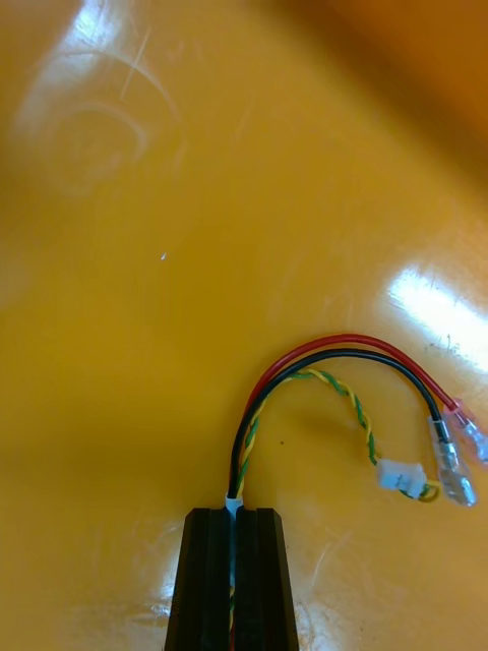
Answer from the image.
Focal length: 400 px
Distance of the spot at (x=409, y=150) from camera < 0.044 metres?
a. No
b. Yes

a

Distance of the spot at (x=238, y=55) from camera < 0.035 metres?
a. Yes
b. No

b

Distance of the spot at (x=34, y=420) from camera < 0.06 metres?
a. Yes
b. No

b

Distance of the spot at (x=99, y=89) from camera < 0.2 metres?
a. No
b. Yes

b

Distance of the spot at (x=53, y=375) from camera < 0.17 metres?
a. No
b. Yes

b

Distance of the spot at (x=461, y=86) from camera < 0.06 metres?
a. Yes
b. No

b

